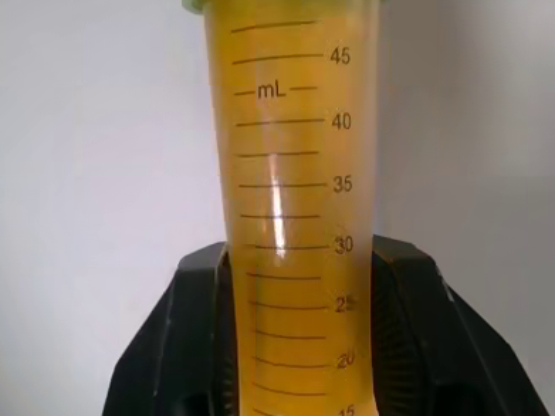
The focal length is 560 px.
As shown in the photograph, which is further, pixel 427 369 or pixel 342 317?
pixel 342 317

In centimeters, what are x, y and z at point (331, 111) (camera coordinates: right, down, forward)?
(0.8, -1.4, 8.3)

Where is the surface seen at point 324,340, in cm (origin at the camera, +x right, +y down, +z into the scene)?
(0.7, 2.1, 8.9)

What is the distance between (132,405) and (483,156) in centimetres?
9.4

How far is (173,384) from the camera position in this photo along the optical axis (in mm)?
64

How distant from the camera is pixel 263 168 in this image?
0.08 meters

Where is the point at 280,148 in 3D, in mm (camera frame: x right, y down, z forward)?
(0, -9, 83)

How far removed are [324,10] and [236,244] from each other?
0.04 m

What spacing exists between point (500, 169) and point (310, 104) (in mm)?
62

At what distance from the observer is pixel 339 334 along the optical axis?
3.51 inches

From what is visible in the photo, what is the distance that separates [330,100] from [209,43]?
0.069 ft

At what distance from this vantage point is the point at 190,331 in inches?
2.79

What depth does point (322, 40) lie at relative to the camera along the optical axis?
81 millimetres

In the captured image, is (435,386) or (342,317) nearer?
(435,386)

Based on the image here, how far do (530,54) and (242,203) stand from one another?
7.6 cm

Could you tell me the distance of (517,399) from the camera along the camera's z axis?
0.211 feet

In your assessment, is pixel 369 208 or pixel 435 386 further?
pixel 369 208

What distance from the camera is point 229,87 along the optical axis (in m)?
0.09

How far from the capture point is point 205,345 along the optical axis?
0.224 feet

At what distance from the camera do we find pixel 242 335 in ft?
0.31
